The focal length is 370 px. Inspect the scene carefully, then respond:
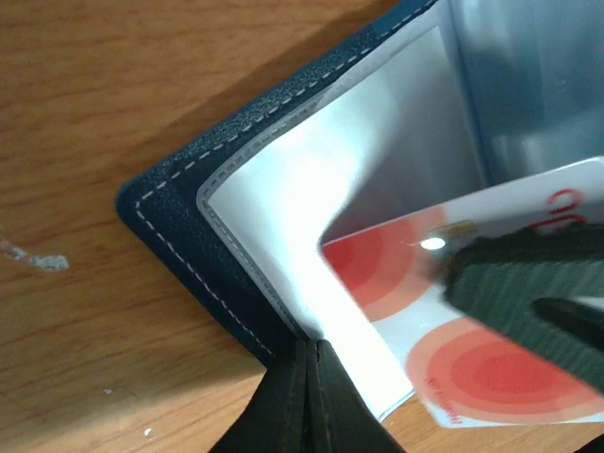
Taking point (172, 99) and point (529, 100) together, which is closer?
point (172, 99)

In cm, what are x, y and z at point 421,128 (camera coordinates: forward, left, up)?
(8.3, -2.8, 2.2)

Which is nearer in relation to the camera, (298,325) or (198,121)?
(198,121)

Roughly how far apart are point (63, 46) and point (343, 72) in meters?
0.05

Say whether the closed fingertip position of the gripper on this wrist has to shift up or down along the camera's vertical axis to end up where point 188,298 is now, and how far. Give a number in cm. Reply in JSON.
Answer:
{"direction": "up", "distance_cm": 1.9}

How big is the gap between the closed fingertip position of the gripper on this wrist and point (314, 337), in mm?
7

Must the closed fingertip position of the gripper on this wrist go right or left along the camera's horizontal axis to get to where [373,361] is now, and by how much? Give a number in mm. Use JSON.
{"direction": "right", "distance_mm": 21}

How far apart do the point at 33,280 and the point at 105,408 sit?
0.04 meters

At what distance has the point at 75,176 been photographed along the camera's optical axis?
63mm

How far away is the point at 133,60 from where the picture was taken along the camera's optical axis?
6.0cm

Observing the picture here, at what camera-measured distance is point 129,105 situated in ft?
0.20

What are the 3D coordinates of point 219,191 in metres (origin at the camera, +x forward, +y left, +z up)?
(0.072, 0.015, 0.007)

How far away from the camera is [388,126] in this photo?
0.08 m

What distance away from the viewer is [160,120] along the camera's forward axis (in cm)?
6.5

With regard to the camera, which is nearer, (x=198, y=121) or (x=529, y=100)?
(x=198, y=121)

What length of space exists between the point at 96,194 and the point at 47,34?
2.6 cm

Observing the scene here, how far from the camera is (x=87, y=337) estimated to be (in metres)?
0.07

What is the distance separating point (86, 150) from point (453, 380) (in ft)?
0.34

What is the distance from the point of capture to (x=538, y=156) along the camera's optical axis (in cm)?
9.5

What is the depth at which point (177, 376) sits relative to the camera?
0.09 metres

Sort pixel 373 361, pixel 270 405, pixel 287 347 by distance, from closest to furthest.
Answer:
pixel 270 405, pixel 287 347, pixel 373 361

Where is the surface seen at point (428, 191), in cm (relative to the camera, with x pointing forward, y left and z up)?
(9.0, -3.2, 0.9)

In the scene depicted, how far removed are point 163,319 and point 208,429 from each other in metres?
0.04

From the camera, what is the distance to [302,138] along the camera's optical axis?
2.90 inches

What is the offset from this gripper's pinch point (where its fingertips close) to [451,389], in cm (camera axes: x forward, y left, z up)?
(0.7, -4.1, -1.0)

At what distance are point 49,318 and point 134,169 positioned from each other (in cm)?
3.4

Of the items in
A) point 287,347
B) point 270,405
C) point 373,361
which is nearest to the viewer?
point 270,405
